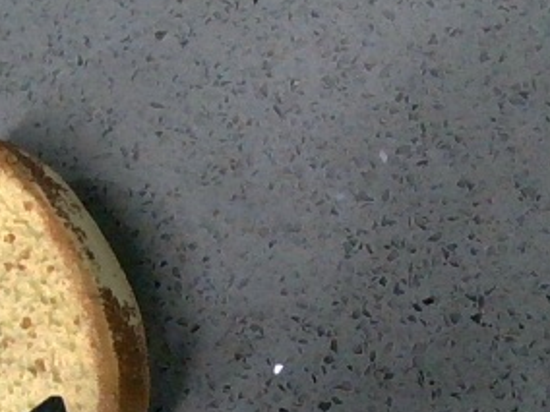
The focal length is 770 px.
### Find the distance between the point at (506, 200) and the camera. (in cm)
The depth is 18.5cm.

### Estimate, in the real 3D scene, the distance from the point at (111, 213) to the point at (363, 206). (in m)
Roughly 0.076m.

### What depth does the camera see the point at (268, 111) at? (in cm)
Roughly 21.4cm from the viewpoint.

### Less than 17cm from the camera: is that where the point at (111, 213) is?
no

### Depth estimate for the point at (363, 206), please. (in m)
Depth: 0.199m.

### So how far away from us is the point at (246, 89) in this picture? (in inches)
8.5in from the camera.

